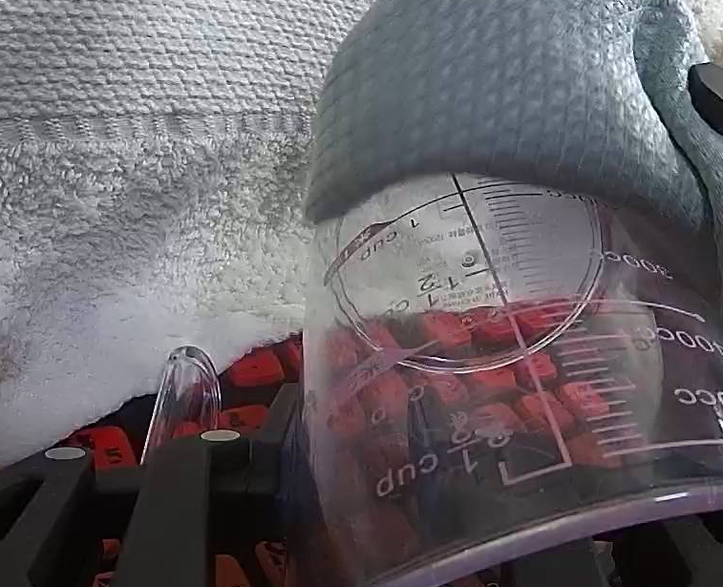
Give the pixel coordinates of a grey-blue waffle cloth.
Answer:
(507, 54)

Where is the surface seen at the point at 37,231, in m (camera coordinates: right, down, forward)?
(-0.068, -0.012, 0.140)

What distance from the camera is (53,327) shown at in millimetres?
152

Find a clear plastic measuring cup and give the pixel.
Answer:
(517,341)

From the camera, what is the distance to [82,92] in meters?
0.136

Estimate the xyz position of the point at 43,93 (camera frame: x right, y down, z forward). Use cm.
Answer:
(-6.3, -3.9, 12.8)

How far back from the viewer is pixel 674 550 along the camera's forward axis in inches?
2.68

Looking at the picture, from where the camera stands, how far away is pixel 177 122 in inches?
6.26

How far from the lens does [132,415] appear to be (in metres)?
0.176

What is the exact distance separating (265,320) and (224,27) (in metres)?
0.084

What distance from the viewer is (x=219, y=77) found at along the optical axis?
16.5 centimetres

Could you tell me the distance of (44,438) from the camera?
15.8cm

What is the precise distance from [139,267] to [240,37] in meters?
0.061

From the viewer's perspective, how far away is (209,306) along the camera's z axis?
0.615 feet

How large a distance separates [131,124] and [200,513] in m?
0.098
